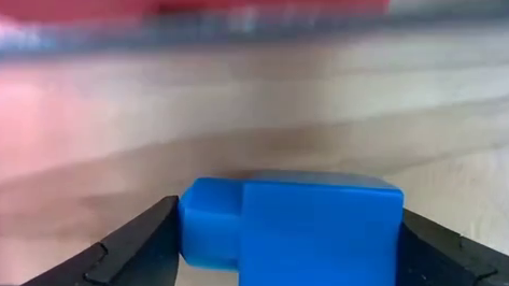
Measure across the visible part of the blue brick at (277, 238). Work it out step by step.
Actual size ~ 5.4 cm
Edges: (181, 229), (396, 249)
Size in pixels = sqrt((396 - 181)**2 + (249 - 229)**2) = 216 px
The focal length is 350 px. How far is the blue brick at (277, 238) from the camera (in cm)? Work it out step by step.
Distance = focal length * actual size / size in pixels = 350 * 5.4 / 216 = 8.8 cm
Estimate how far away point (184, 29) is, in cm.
11.8
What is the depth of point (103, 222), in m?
0.127
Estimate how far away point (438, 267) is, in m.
0.073
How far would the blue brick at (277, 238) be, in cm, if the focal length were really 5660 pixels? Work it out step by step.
Distance = focal length * actual size / size in pixels = 5660 * 5.4 / 216 = 141.5 cm
